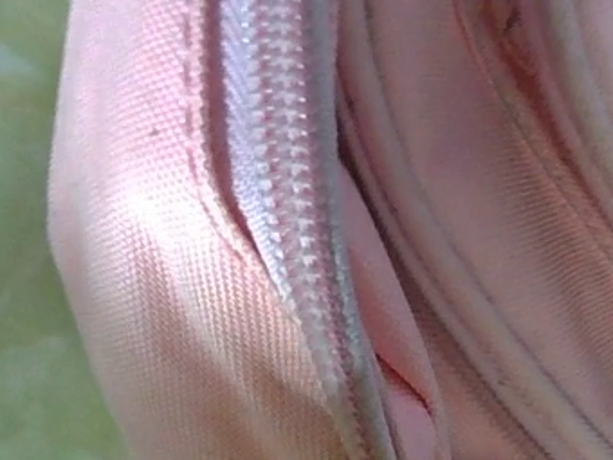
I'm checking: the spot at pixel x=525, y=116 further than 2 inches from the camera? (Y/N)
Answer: Y.
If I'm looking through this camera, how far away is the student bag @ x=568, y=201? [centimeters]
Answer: 12.2 centimeters.
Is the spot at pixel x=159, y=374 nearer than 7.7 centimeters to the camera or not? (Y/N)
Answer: N.
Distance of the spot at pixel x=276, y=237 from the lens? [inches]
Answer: 3.1 inches.
